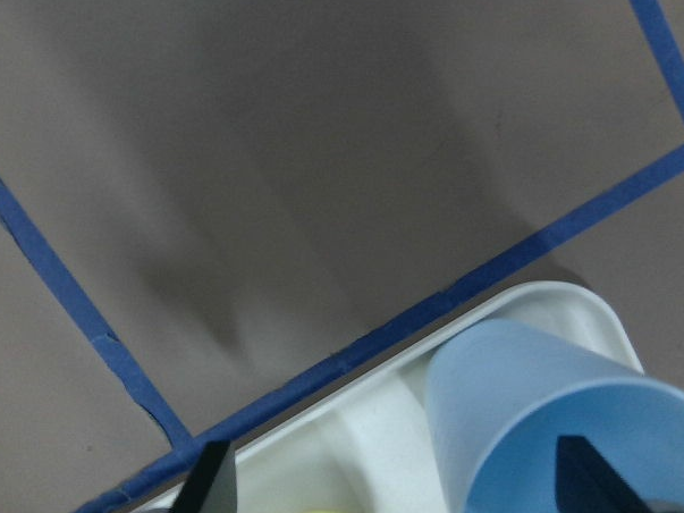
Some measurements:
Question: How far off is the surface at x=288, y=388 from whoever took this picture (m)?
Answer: 0.208 meters

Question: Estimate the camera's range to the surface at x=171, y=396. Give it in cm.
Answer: 20.5 centimeters

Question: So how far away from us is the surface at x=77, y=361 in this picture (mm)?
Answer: 199 millimeters

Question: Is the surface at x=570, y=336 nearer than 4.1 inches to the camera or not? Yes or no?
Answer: no

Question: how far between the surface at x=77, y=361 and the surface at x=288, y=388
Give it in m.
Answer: 0.080 meters

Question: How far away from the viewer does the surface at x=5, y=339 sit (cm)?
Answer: 19.5 centimeters

